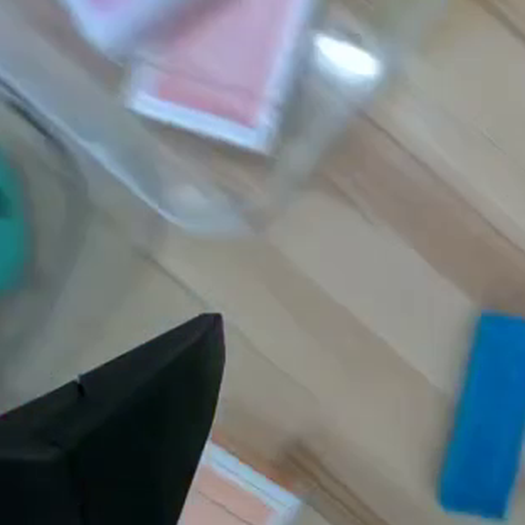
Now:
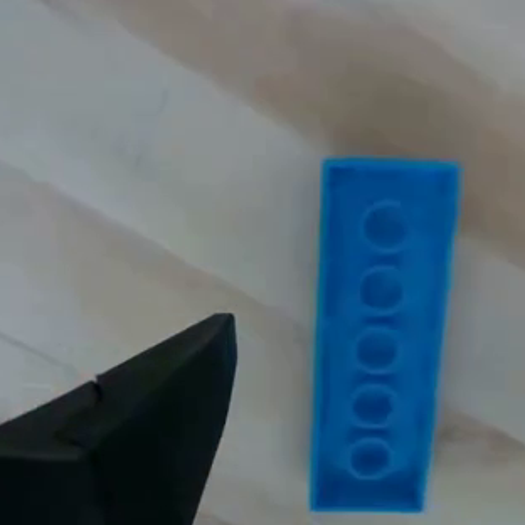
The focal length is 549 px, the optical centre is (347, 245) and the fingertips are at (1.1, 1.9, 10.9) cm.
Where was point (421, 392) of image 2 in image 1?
[511, 452]
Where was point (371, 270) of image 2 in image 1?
[493, 374]
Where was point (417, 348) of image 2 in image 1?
[511, 424]
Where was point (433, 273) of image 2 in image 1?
out of view
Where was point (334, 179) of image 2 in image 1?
[482, 321]
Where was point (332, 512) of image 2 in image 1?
[449, 513]
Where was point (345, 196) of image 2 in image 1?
[486, 332]
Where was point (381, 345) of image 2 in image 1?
[491, 419]
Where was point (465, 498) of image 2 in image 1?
out of view
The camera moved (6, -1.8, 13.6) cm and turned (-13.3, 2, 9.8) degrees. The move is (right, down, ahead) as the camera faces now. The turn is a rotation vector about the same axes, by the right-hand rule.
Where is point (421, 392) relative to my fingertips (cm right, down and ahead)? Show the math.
In image 1: (511, 452)
Lens distortion: small
Without the rotation = (511, 452) rotated by (13.3, -2, -9.8) degrees = (503, 288)
Shift in y = 288 - 392 = -104 px
Pixels from centre = 288 - 245 = 43 px
Depth = (focal length * move down - pixels from centre * move ahead) / shift = (549 * (-1.8) - 43 * 13.6) / (-104) = (-988.2 - 584.8) / (-104) = -1573 / (-104) = 15.1 cm
Right of the camera = (x - centre x) * depth / focal length = (421 - 347) * 15.1 / 549 = 2.0 cm
Down from the camera = (y - centre y) * depth / focal length = (392 - 245) * 15.1 / 549 = 4.0 cm
From the fingertips = (right, down, depth) - fingertips = (2.0, 4.0, 15.1) - (1.1, 1.9, 10.9) = (0.9, 2.1, 4.2) cm
Between the fingers? no
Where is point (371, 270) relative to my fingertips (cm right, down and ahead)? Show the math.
In image 1: (493, 374)
Lens distortion: small
Without the rotation = (493, 374) rotated by (13.3, -2, -9.8) degrees = (478, 220)
Shift in x = 478 - 371 = 107 px
Pixels from centre = 478 - 347 = 131 px
Depth = (focal length * move right - pixels from centre * move ahead) / shift = (549 * 6 - 131 * 13.6) / 107 = (3294 - 1781.6) / 107 = 1512.4 / 107 = 14.1 cm
Right of the camera = (x - centre x) * depth / focal length = (371 - 347) * 14.1 / 549 = 0.6 cm
Down from the camera = (y - centre y) * depth / focal length = (270 - 245) * 14.1 / 549 = 0.6 cm
From the fingertips = (right, down, depth) - fingertips = (0.6, 0.6, 14.1) - (1.1, 1.9, 10.9) = (-0.5, -1.3, 3.2) cm
Between the fingers? no
